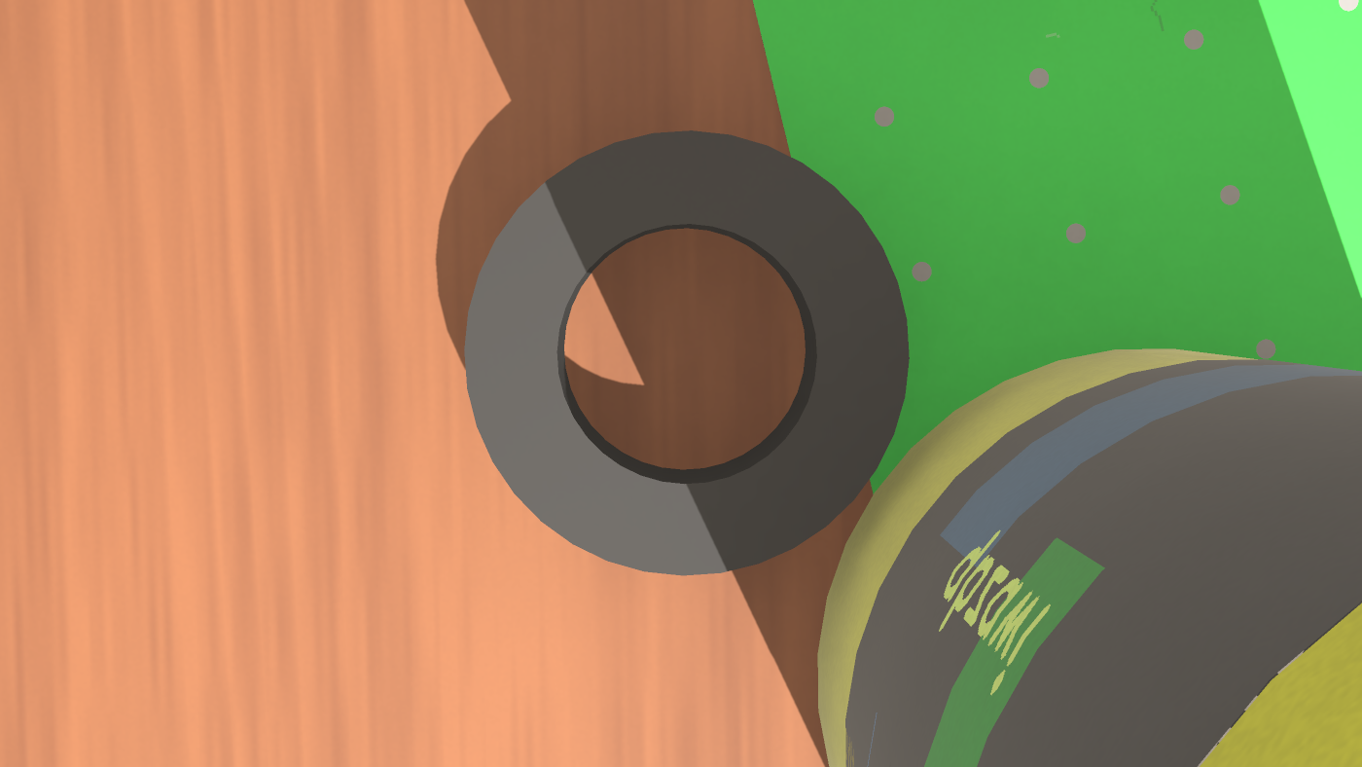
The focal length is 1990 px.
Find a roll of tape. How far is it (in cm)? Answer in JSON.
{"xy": [744, 488], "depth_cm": 24.5}
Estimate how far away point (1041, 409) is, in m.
0.227
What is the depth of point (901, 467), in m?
0.260
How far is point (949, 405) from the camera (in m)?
0.264
